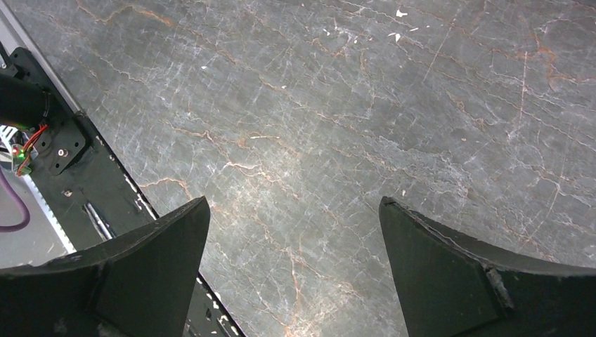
Question: Of the spot at (x=427, y=321) and the spot at (x=532, y=187), which has the smaller depth?
Answer: The spot at (x=427, y=321), by the look of it.

Question: Tell me if the spot at (x=125, y=90) is beyond 90 centimetres from the camera. Return a boolean.
Answer: false

Question: From this vantage point, how far off is the spot at (x=183, y=13)? In cm, please.
Answer: Estimated at 37.7 centimetres.

Question: Distance from the spot at (x=125, y=90) to the spot at (x=256, y=278)? In cm, please.
Answer: Somewhere around 29.0 centimetres.

Question: Distance between the spot at (x=247, y=204) and the spot at (x=388, y=146) please
In cm, please.
Answer: The distance is about 16.1 centimetres.

